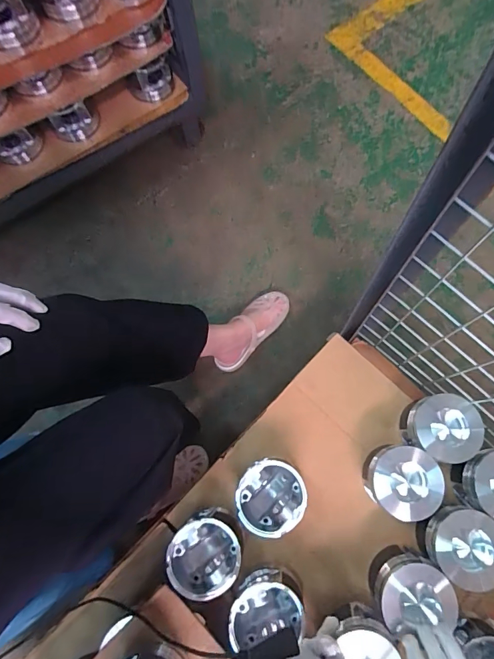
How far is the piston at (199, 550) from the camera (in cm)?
62.8
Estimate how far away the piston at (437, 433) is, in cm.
67.3
